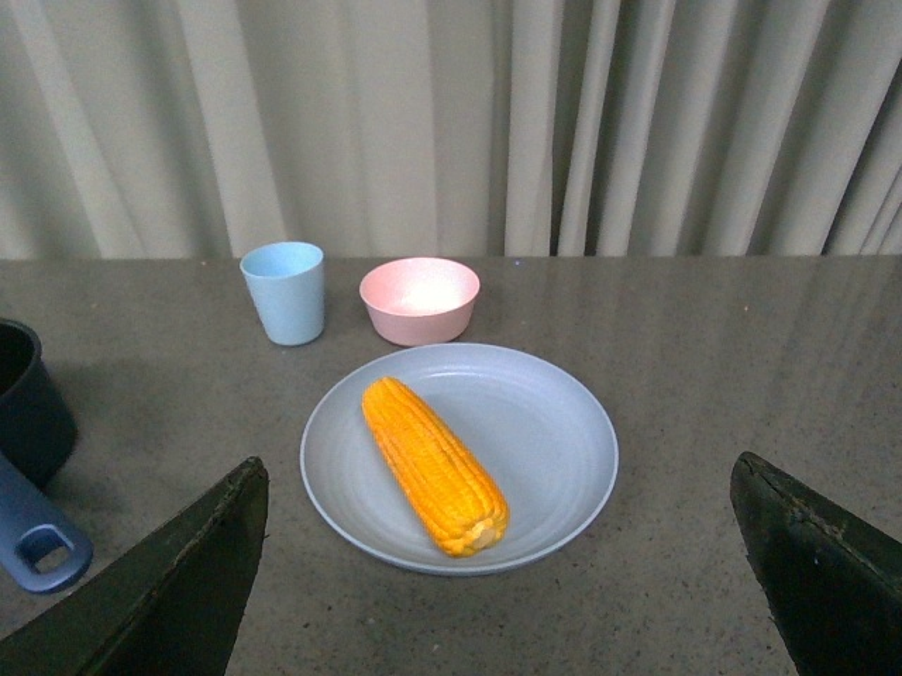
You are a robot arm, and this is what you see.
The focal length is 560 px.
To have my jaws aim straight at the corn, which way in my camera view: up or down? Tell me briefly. Down, as the camera sees it.
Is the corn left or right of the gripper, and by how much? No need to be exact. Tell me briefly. 8 millimetres to the left, approximately.
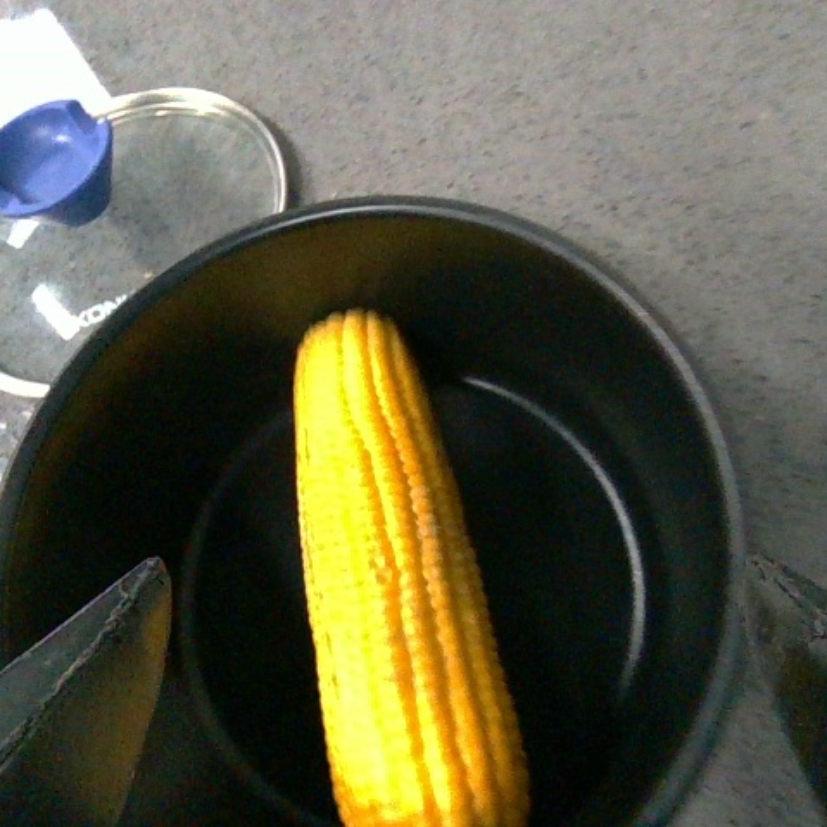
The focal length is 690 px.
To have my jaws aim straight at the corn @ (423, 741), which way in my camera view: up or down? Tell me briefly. Down, as the camera sees it.
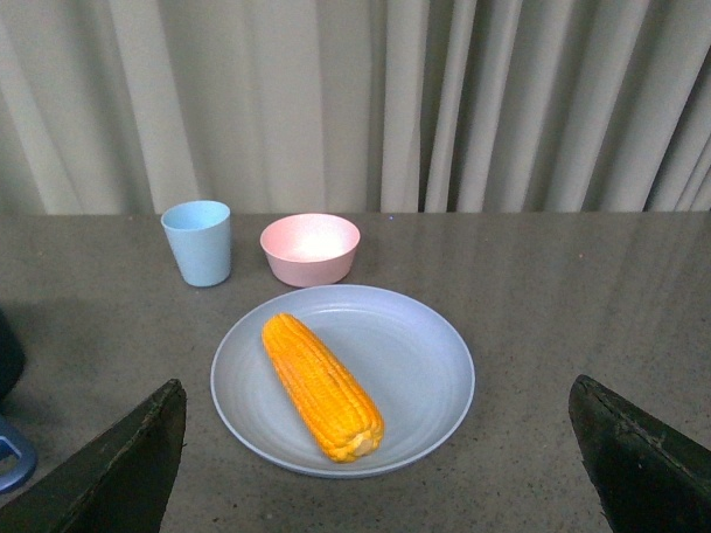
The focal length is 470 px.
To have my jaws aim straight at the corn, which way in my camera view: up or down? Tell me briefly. Down, as the camera sees it.
